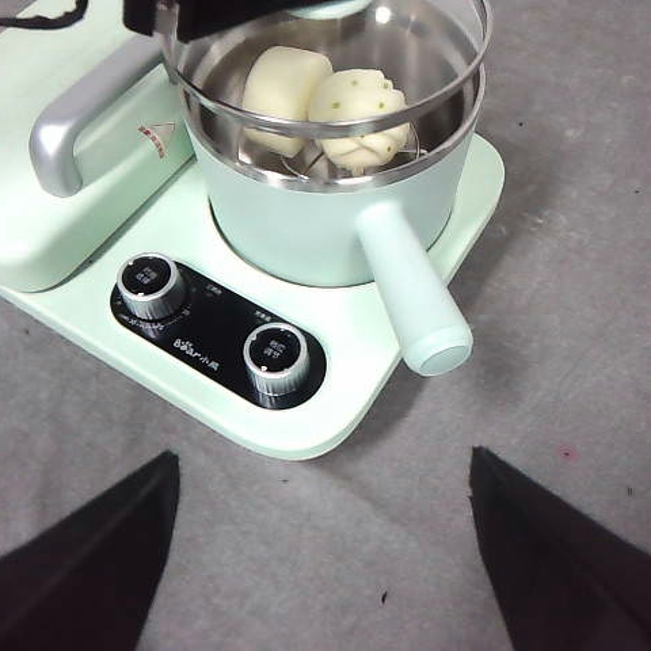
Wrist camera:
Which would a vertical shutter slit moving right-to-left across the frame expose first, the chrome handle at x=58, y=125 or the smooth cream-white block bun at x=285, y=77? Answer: The smooth cream-white block bun.
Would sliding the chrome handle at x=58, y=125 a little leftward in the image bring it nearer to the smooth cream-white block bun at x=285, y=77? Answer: No.
